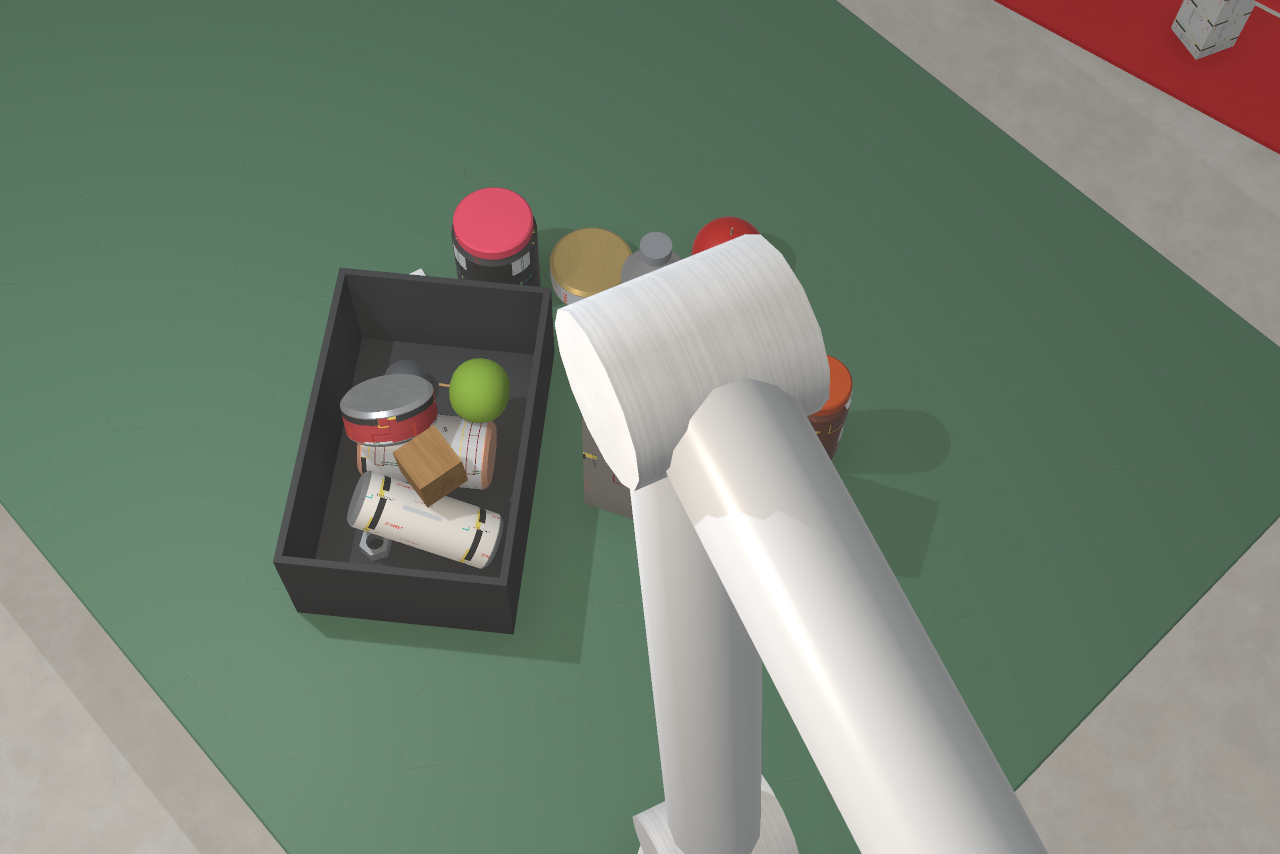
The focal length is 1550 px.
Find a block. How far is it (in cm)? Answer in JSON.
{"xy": [430, 466], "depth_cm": 135.6}
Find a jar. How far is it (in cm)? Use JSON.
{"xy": [496, 238], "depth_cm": 146.8}
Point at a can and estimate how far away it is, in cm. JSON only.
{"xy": [423, 524], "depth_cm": 138.4}
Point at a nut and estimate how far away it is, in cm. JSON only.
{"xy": [374, 552], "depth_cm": 143.3}
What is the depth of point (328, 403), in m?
1.44
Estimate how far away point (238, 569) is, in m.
1.44
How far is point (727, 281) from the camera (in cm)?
69.8
